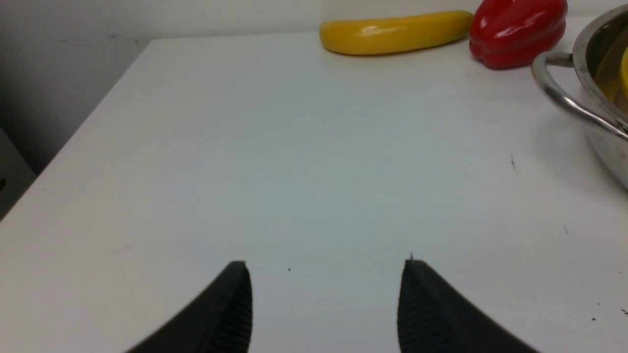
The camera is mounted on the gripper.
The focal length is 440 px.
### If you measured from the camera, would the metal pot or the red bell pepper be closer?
metal pot

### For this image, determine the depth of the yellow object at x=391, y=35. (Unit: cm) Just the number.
46.9

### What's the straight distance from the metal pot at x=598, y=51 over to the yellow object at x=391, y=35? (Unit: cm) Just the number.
19.6

